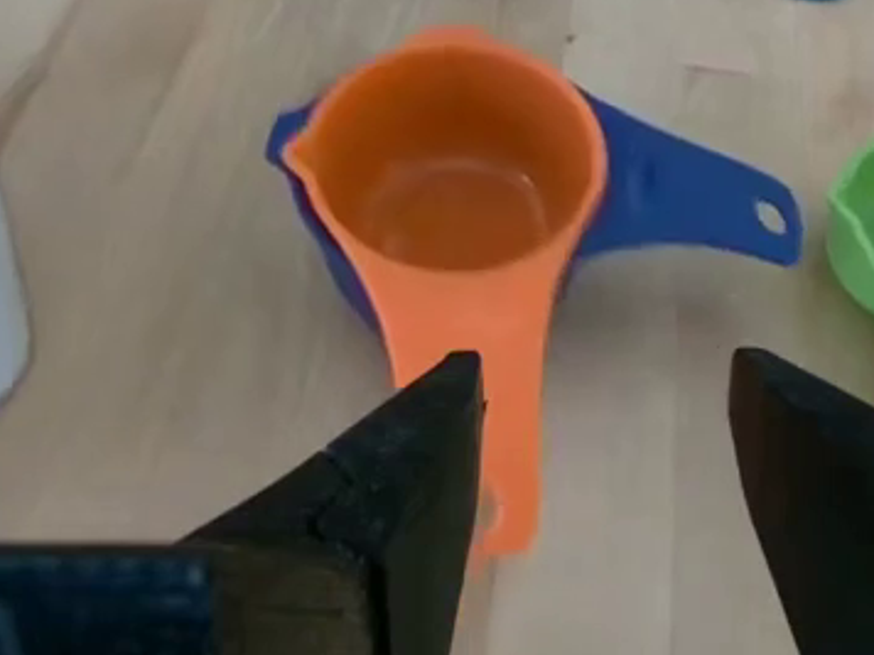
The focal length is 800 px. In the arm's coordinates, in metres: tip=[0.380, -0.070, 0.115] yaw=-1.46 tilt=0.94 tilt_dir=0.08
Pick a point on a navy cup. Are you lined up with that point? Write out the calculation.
Navy cup: at (683, 190)
Spot straight below the gripper: (541, 570)
Gap right in the image ≈ 0.036 m
Gap up in the image ≈ 0.092 m
Image right, in the arm's axes = (cos(yaw), sin(yaw)) = (cos(-1.46), sin(-1.46)) = (0.111, -0.994)
Image up, in the arm's axes = (-sin(yaw), cos(yaw)) = (0.994, 0.111)
Move = gap right × image right + gap up × image up = 0.036 × (0.111, -0.994) + 0.092 × (0.994, 0.111) = (0.095, -0.026) m
New position = tip + move = (0.380, -0.070) + (0.095, -0.026) = (0.475, -0.096) m
Length of the move = √(0.095² + (-0.026)²) = 0.098 m
Lined up (within 0.02 m)? 0.098 ≥ 0.02, so no
